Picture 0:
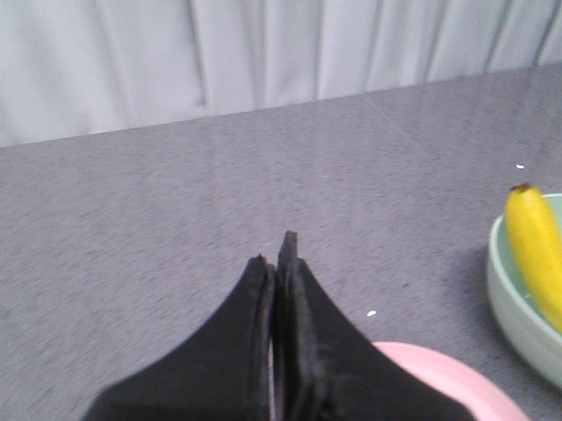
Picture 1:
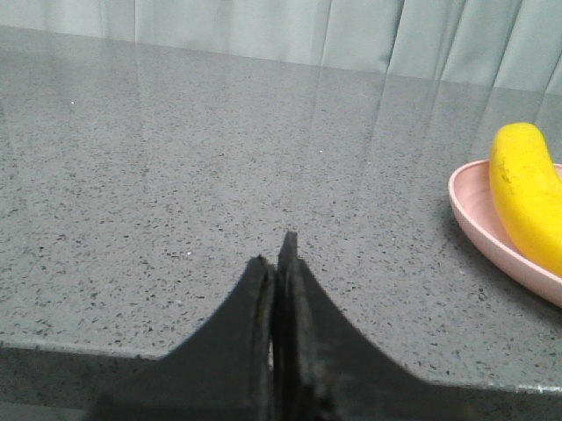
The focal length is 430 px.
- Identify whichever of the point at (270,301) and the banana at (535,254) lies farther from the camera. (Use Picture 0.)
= banana at (535,254)
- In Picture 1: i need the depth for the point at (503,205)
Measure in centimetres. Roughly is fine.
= 27
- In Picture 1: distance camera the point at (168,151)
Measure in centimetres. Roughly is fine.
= 36
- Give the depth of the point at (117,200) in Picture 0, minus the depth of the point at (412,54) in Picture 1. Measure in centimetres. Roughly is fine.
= -20
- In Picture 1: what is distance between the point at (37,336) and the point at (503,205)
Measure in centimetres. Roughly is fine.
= 26
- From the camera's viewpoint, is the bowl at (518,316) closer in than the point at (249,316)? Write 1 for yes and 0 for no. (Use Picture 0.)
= 0
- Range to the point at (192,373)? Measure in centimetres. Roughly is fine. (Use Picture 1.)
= 6
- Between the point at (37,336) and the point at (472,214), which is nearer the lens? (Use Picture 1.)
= point at (37,336)
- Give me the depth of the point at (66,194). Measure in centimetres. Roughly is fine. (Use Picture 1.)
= 28
